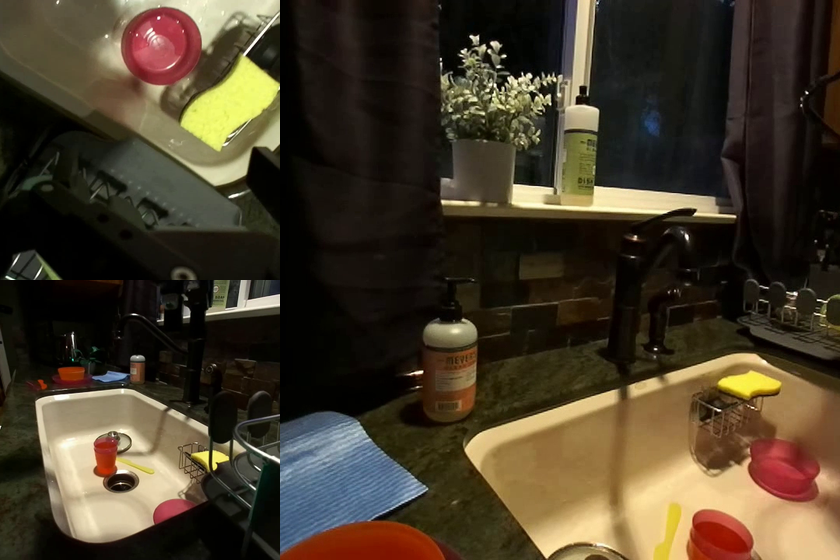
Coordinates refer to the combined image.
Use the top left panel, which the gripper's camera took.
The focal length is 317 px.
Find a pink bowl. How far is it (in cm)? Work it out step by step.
Pixel: (162, 46)
Edges: (121, 46), (201, 46)
Apparent size = 201 - 121 = 80 px
True size ~ 13.0 cm
Distance from the camera = focal length * true size / apparent size = 317 * 13.0 / 80 = 51.5 cm
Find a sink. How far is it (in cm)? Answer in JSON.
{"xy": [26, 42], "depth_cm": 42.2}
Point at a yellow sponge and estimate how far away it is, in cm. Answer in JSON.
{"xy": [229, 102], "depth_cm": 40.8}
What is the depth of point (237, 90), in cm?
40.2
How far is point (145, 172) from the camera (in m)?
0.363
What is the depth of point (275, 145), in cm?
40.2
